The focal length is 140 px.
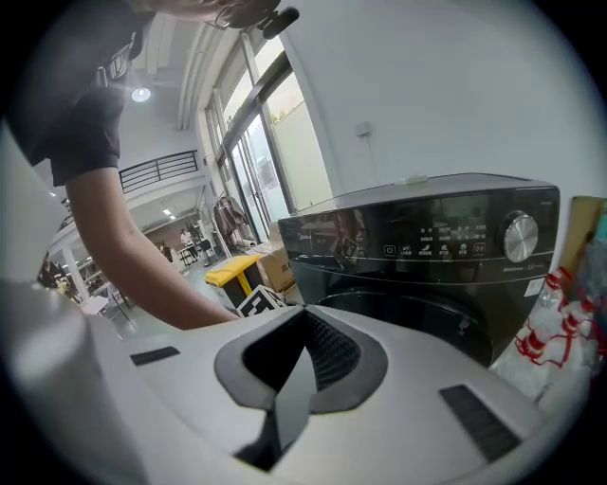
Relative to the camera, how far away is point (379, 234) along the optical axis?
8.74 inches

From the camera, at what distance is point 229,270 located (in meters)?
0.993

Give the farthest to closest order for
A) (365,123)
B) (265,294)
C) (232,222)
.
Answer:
(232,222) > (365,123) > (265,294)

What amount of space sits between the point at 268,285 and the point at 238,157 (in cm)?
274.9

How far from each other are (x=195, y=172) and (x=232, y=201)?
2.447 m

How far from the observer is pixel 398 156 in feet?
2.450

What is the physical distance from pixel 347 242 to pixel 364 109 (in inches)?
40.25

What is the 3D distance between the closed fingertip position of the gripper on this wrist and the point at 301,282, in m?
0.348

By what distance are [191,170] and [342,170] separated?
526.5cm

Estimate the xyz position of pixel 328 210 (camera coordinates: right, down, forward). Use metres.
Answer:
(0.042, -0.048, 0.280)

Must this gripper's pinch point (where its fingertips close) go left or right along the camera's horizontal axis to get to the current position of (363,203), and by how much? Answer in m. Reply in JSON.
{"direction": "right", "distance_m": 0.109}

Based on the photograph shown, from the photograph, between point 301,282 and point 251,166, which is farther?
point 251,166

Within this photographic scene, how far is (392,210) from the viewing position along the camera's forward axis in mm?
198

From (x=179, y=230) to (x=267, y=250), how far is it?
4.841 meters

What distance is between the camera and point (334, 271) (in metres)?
0.321

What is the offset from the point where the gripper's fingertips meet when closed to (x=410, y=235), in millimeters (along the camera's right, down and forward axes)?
(162, -52, 82)

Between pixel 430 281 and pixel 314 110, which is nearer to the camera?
pixel 430 281

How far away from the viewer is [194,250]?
166.95 inches

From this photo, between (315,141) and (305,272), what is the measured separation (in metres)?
1.516

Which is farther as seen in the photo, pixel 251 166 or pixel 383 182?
pixel 251 166

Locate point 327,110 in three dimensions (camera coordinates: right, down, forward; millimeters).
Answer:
(157, -966, 893)

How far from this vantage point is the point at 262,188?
2.457 m

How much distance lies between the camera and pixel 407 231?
190 millimetres

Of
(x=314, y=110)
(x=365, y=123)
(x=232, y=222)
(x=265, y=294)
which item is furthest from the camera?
(x=232, y=222)

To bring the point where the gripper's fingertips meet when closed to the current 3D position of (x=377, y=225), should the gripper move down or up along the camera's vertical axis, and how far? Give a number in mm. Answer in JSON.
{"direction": "up", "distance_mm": 68}

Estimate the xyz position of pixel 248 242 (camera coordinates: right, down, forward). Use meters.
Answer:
(-1.484, 0.200, 3.420)

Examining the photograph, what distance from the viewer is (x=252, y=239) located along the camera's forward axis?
12.135 feet
